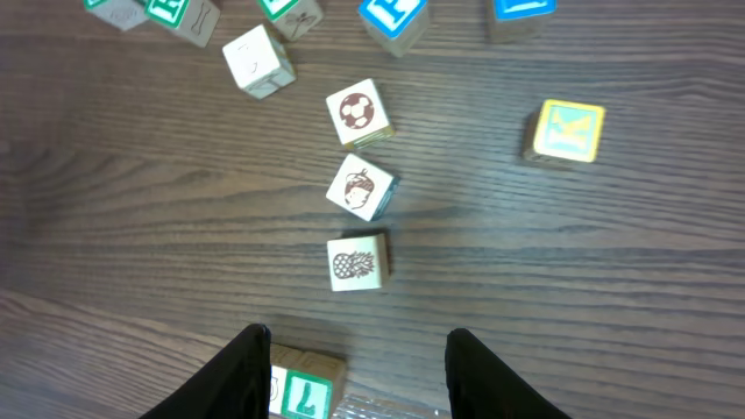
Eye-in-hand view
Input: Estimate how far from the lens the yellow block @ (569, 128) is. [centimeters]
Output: 19.6 centimeters.
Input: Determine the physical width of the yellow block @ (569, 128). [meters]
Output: 0.031 meters.
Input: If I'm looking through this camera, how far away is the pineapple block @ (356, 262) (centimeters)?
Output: 22.0 centimeters.
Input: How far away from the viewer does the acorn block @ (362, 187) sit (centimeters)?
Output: 21.9 centimeters.
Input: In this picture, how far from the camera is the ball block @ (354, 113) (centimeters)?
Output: 22.1 centimeters.
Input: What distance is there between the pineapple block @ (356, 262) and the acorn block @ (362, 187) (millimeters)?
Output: 43 millimeters.
